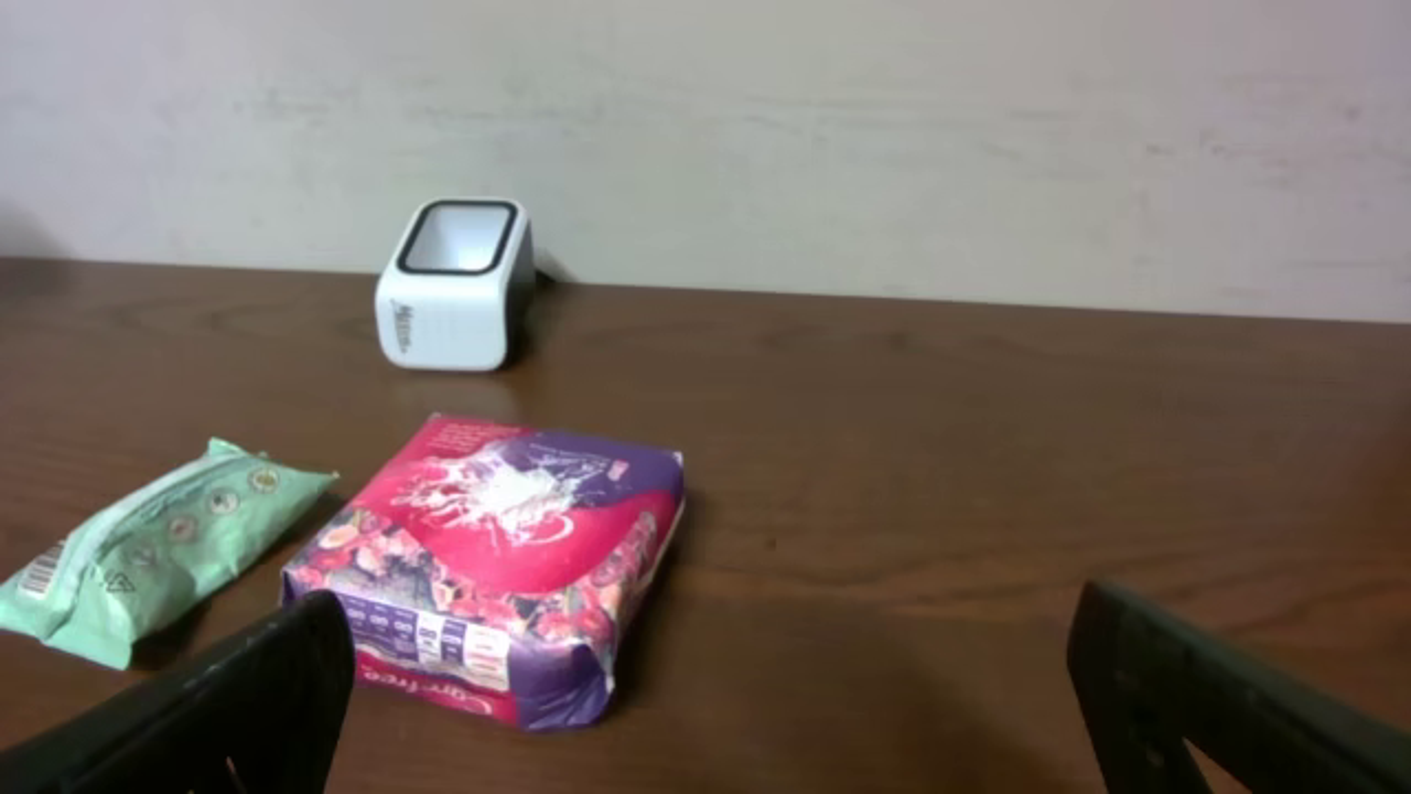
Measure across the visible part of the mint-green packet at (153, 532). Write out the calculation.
True size ≈ 5.3 cm
Edge pixels: (124, 498), (206, 596)
Apparent size = √((206 − 124)² + (596 − 498)²) = 128 px
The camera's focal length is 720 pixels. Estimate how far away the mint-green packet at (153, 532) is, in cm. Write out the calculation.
Distance from the camera = focal length × true size / apparent size = 720 × 5.3 / 128 = 29.8 cm
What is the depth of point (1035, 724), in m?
0.263
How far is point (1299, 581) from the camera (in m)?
0.322
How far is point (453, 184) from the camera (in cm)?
58.0
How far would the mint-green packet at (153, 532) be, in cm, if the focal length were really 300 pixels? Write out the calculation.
Distance from the camera = focal length × true size / apparent size = 300 × 5.3 / 128 = 12.4 cm
